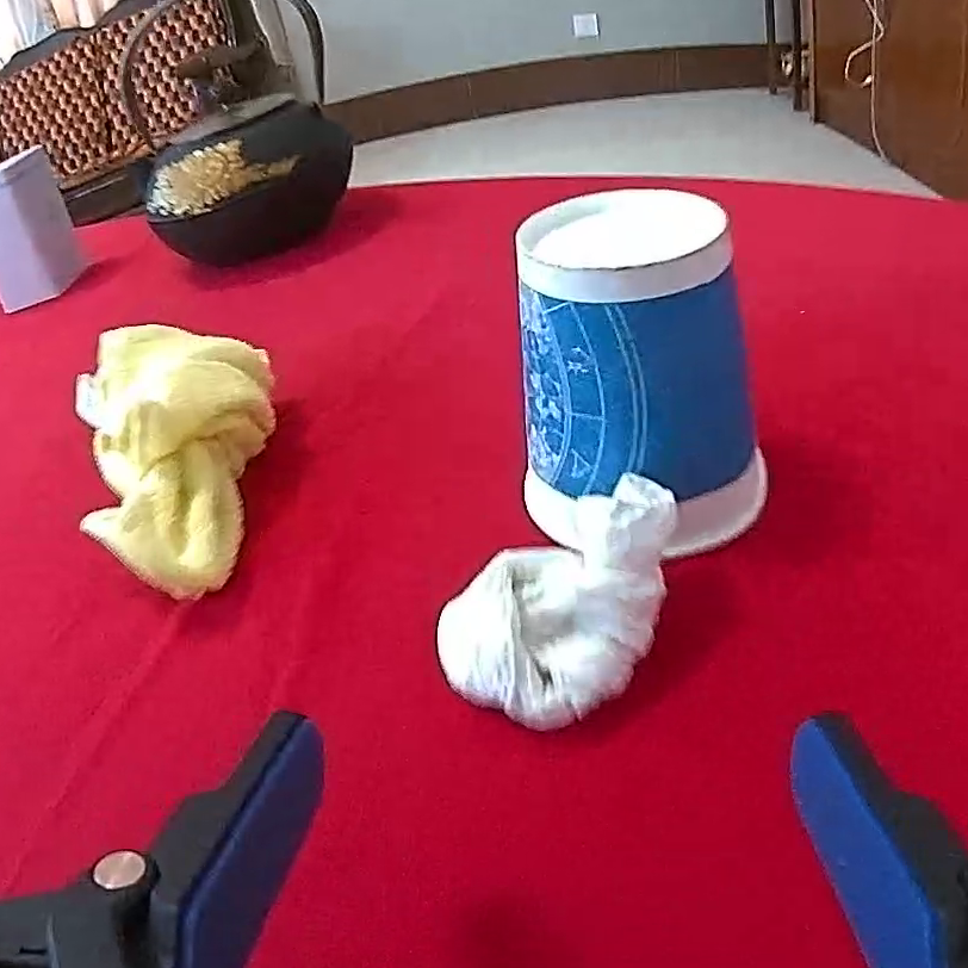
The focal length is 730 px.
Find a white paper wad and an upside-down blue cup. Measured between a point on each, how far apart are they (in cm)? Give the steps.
White paper wad: pixel (554, 630), depth ~ 16.0 cm
Upside-down blue cup: pixel (638, 367), depth ~ 16.6 cm
Gap in the image plane ~ 6.2 cm
Depth gap = 16.6 - 16.0 = 0.6 cm
Distance = sqrt(gap in the image plane**2 + depth gap**2) = sqrt(6.2**2 + 0.6**2) = 6.2 cm
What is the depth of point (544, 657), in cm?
16.0
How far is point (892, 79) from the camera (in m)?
1.453
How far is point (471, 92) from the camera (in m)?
2.249
